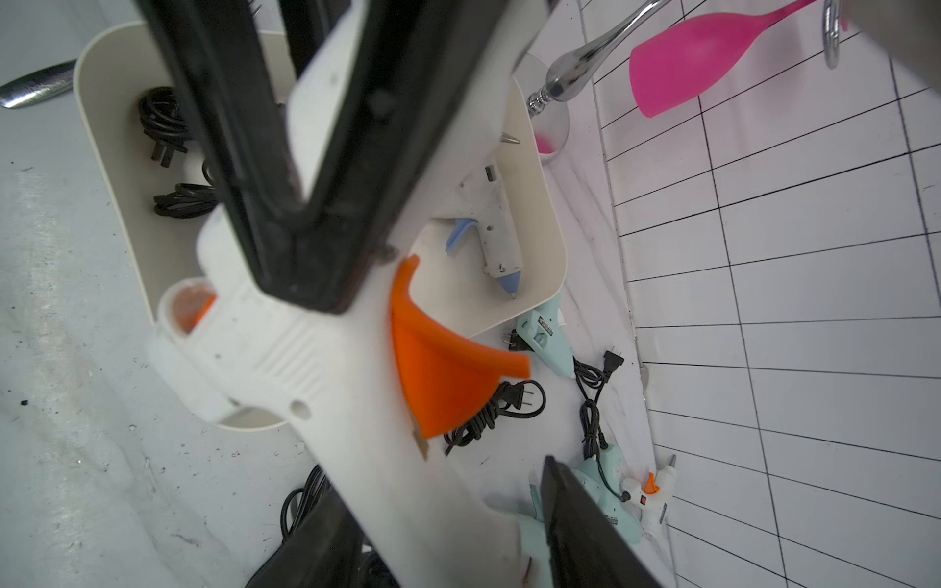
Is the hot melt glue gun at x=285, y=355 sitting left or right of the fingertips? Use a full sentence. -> Measured against the claw, the hot melt glue gun at x=285, y=355 lies left.
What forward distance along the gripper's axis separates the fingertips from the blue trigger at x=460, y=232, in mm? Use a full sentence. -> The fingertips would draw even with the blue trigger at x=460, y=232 after a forward move of 306 mm.
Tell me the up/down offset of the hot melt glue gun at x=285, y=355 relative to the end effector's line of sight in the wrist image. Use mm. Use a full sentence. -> Aligning the fingers with the hot melt glue gun at x=285, y=355, as seen in the wrist camera, takes a vertical move of 42 mm up.
